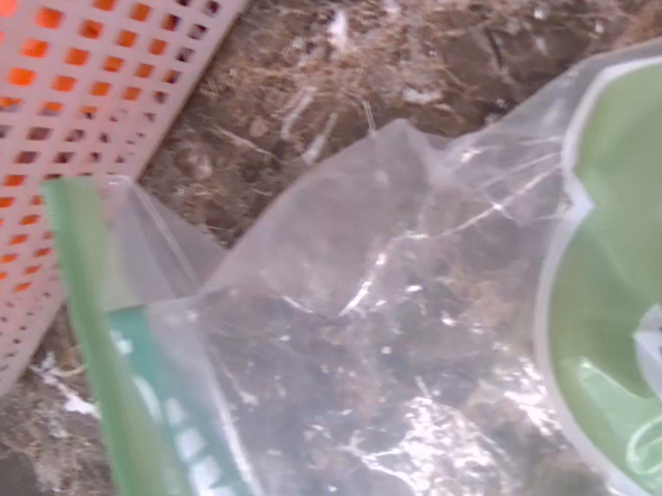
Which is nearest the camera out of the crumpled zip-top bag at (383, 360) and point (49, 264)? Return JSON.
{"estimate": "crumpled zip-top bag at (383, 360)"}

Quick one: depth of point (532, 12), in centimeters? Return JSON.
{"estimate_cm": 17.3}

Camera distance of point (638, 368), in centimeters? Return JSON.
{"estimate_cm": 14.6}

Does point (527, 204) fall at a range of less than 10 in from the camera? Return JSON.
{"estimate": true}

